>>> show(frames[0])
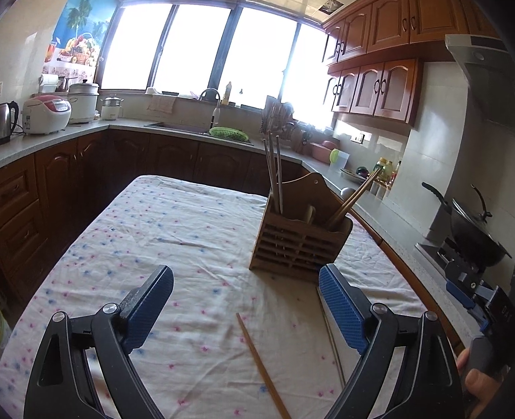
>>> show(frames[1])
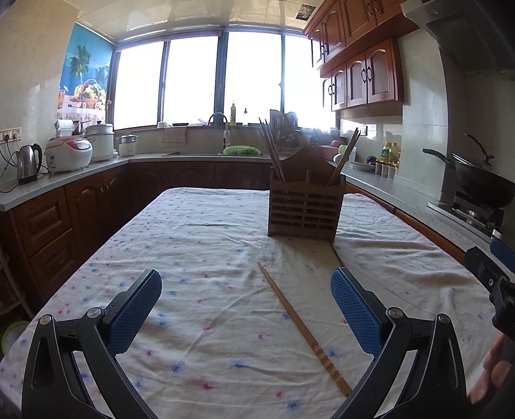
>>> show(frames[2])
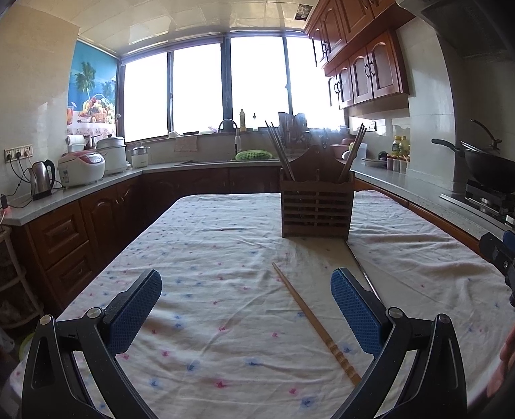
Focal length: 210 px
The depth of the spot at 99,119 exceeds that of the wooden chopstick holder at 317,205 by 114 cm.
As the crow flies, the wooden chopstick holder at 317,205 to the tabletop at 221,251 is 20 cm.
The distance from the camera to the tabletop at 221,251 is 36 cm.
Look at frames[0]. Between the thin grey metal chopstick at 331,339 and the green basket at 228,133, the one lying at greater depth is the green basket.
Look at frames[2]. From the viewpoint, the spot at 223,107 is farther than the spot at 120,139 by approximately 64 cm.
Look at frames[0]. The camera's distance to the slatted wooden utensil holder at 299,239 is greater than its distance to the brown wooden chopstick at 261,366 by 13 cm.
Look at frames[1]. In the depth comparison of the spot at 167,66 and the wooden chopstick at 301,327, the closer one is the wooden chopstick at 301,327.
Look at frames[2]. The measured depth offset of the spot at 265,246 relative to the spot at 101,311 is 32 cm.
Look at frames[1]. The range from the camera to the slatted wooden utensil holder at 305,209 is 39 cm.
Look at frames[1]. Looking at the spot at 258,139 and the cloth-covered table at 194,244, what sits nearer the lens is the cloth-covered table at 194,244.
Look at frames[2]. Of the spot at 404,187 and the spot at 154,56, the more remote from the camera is the spot at 154,56.
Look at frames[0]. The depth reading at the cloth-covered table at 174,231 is 39 cm.
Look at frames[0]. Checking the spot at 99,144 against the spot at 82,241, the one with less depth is the spot at 82,241.
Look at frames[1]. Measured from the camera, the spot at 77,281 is 20 cm away.
